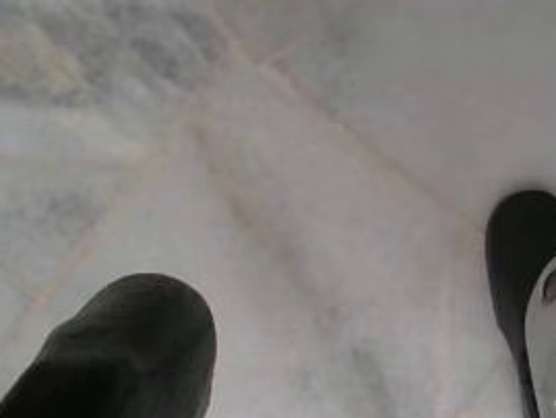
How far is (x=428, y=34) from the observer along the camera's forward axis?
56.0 centimetres

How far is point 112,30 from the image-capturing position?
60.2 centimetres

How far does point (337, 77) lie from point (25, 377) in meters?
0.509

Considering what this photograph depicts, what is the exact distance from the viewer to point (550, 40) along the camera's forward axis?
544mm

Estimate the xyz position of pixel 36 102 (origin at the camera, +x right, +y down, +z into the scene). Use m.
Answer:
(-0.160, -0.071, 0.616)

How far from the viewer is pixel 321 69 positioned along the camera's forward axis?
22.64 inches

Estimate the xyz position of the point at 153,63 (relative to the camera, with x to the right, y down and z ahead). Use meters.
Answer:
(-0.080, -0.097, 0.597)

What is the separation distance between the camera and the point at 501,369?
0.559 m

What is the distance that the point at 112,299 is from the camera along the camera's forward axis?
95mm

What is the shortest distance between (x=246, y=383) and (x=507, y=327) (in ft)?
0.610

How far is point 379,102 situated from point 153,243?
182 millimetres

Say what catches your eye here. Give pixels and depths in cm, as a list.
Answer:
- floor (71, 25): 60.8 cm

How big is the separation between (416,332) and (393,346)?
19mm

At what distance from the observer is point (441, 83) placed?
0.559 meters

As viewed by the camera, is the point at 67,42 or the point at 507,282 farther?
the point at 67,42

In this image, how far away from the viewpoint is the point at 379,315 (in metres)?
0.576
